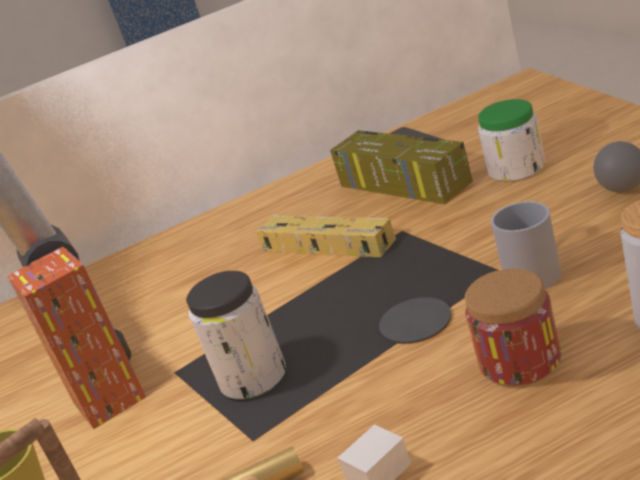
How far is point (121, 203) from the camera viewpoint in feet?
5.146

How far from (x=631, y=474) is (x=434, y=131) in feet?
2.799

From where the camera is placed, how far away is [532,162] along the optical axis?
1.340m

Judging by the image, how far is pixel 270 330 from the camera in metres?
1.082

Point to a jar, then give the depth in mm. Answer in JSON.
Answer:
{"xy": [235, 334], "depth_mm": 1042}

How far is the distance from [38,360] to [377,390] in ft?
1.719

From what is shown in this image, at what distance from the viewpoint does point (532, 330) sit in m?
0.940

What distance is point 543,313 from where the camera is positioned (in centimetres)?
94.4

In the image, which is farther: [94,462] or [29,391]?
[29,391]

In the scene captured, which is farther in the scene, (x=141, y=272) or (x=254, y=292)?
(x=141, y=272)

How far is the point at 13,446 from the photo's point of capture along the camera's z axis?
811 mm

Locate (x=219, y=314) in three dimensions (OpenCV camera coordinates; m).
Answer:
(-0.109, 0.081, 1.032)

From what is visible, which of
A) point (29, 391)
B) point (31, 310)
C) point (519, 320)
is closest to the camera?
point (519, 320)

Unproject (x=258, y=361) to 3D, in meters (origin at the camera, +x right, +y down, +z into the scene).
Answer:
(-0.069, 0.136, 1.066)

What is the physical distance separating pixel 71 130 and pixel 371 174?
47.8 centimetres

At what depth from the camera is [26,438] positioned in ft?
2.682

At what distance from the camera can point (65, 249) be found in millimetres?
1112

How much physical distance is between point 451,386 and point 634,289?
212 millimetres
